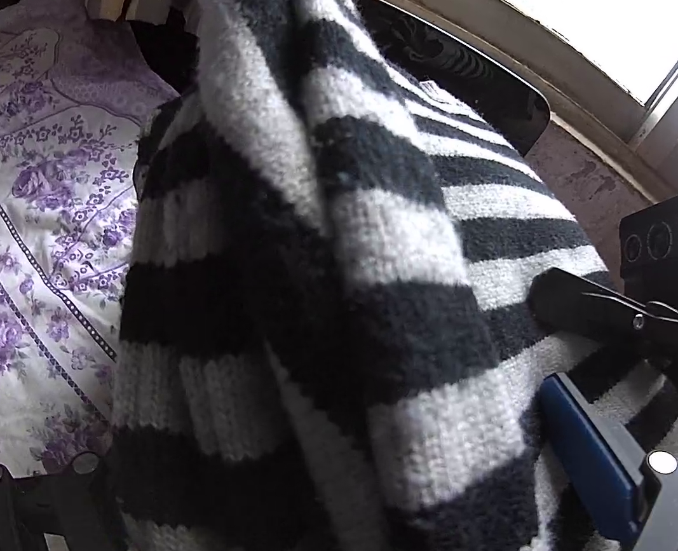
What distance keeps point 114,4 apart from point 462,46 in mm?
376

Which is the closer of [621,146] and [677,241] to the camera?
[677,241]

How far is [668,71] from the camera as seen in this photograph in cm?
37.0

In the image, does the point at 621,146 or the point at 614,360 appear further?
the point at 621,146

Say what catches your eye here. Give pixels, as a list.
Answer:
- black-and-grey striped knitted sweater (352,313)

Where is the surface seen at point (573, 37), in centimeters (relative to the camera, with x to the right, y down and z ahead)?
(33.3, -35.0, 41.3)

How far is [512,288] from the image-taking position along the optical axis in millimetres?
113

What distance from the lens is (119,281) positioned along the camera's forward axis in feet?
0.759

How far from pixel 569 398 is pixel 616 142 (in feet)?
1.732

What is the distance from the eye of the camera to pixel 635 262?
0.189 metres

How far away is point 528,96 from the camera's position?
1.230 ft

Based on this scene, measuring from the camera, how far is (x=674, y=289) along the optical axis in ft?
0.493

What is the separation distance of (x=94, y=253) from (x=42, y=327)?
0.216 feet

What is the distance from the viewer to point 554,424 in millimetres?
88

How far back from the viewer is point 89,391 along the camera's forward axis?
0.184 metres

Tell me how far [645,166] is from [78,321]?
2.253 ft

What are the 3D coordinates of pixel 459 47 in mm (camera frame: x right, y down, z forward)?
(130, -256, 368)

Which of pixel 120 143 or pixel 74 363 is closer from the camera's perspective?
pixel 74 363
